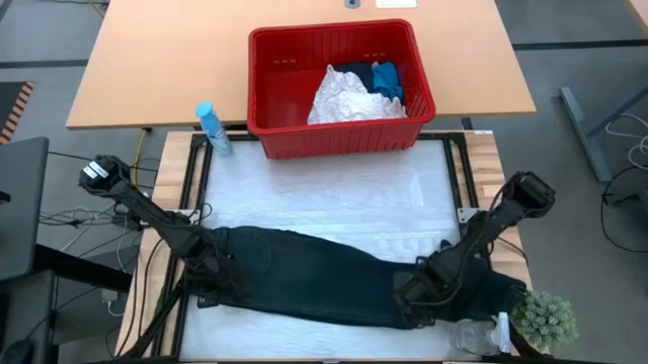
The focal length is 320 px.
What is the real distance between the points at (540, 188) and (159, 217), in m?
0.82
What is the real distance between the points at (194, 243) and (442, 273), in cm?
56.4
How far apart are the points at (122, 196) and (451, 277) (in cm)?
71.9
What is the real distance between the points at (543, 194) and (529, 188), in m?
0.03
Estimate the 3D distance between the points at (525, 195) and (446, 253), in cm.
20.5
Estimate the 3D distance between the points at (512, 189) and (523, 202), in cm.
6.2
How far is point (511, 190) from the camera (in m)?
0.66
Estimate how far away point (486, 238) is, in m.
0.66
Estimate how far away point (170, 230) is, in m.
0.74
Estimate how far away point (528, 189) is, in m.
0.67
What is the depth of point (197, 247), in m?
0.77
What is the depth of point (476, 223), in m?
0.89
